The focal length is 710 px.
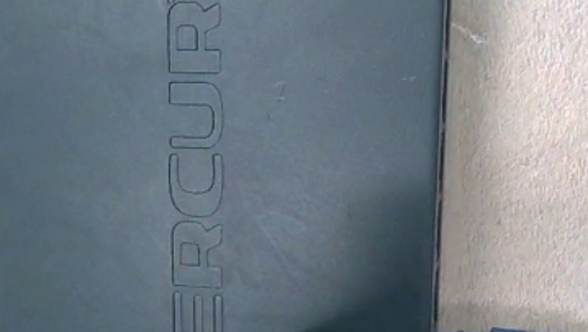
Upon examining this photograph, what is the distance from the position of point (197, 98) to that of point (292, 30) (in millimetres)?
23

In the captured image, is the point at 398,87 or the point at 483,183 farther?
the point at 483,183

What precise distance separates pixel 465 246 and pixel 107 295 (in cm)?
8.0

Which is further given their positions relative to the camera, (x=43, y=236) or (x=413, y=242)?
(x=43, y=236)

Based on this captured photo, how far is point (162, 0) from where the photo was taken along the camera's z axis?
146 mm

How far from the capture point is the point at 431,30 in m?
0.134

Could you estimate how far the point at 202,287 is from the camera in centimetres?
14.8

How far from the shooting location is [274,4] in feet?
0.463

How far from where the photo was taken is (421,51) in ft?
0.441

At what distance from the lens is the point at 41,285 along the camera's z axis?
0.517 feet

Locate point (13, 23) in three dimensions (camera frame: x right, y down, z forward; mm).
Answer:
(-56, -28, 154)

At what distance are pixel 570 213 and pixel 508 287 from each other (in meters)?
0.022

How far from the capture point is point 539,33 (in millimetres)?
152

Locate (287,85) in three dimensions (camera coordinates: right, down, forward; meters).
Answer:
(-0.001, -0.015, 0.141)

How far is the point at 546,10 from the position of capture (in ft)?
0.497

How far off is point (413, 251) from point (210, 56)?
0.181ft

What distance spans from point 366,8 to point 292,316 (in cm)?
6.2

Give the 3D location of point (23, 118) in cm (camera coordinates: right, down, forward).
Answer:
(-5.5, -0.9, 15.6)

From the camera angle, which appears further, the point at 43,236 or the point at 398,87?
the point at 43,236

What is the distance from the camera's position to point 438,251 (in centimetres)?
14.5

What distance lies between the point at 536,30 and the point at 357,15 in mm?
43
